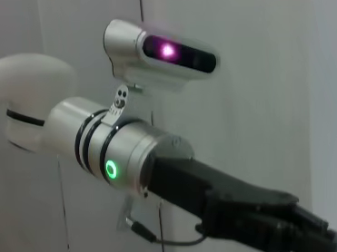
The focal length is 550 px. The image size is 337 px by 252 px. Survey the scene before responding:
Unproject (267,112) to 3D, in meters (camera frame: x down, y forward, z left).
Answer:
(-0.032, 1.311, -0.238)

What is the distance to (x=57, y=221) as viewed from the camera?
2173mm

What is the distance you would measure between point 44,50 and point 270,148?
3.540ft

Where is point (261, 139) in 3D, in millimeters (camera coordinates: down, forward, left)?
(32, 1347, -231)

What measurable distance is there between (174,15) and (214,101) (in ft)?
1.261

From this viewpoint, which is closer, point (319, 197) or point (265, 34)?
point (319, 197)

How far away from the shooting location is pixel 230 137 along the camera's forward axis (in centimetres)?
152.5

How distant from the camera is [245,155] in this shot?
4.737 ft

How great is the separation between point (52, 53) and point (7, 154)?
410 millimetres

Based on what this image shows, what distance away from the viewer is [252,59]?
1362 millimetres

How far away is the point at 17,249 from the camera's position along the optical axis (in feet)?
7.023

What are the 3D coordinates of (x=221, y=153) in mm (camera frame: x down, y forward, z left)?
(81, 1591, -153)

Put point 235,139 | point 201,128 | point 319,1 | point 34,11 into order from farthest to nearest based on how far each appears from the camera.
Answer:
1. point 34,11
2. point 201,128
3. point 235,139
4. point 319,1

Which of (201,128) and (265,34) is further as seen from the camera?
(201,128)

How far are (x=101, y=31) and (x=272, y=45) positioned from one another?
3.270 ft

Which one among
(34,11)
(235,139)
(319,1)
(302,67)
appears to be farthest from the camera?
(34,11)

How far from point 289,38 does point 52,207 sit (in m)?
1.305

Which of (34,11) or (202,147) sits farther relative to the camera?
(34,11)

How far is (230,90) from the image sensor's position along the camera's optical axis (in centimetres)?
149.0

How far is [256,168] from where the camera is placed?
139.4 cm

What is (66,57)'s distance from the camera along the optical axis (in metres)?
2.095

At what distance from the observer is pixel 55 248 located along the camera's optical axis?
7.166ft

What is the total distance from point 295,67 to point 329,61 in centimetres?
35.8
